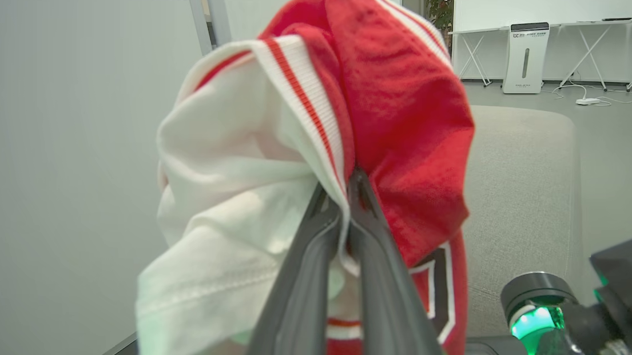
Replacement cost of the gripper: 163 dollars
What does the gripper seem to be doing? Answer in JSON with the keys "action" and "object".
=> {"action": "holding up", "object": "garment"}
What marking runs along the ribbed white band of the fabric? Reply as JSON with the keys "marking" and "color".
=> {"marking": "stripe", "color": "red"}
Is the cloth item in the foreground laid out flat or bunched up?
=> It is bunched up and hanging in folds.
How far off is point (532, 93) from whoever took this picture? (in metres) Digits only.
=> 2.59
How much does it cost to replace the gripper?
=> 163 dollars
